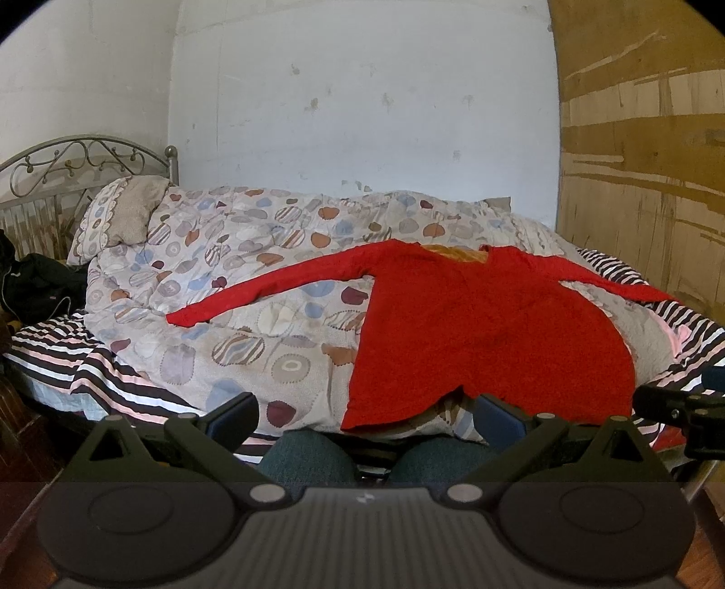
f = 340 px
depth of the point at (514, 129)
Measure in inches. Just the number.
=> 59.3
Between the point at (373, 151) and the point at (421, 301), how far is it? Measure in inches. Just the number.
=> 56.1
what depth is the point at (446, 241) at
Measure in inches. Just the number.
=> 32.2
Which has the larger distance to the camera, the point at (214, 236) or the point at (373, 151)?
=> point at (373, 151)
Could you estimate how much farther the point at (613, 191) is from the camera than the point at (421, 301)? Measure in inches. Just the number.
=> 21.5
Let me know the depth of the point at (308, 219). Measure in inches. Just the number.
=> 35.4
